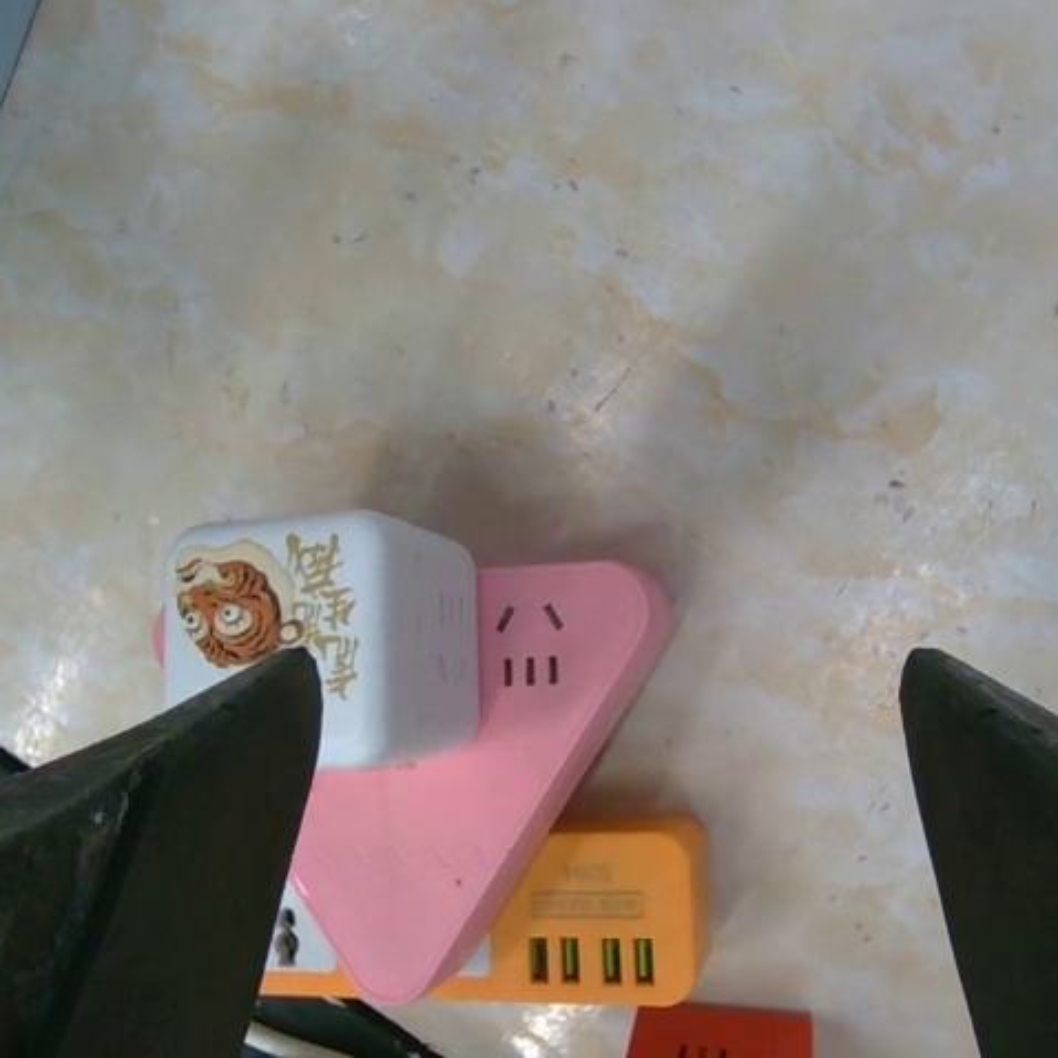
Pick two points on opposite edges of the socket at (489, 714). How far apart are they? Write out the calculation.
True span ≈ 12.7 cm
Opposite edges: (339, 954), (585, 562)
Span in pixels = sqrt((585 - 339)^2 + (954 - 562)^2) = 463 px
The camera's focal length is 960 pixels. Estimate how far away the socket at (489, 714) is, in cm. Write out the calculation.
Distance = focal length * true span / span in pixels = 960 * 12.7 / 463 = 26.3 cm
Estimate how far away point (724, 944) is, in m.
0.31
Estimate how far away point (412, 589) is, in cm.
21.8
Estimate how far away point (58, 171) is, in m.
0.28
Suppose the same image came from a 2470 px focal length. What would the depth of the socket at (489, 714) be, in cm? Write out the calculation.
Distance = focal length * true span / span in pixels = 2470 * 12.7 / 463 = 67.8 cm
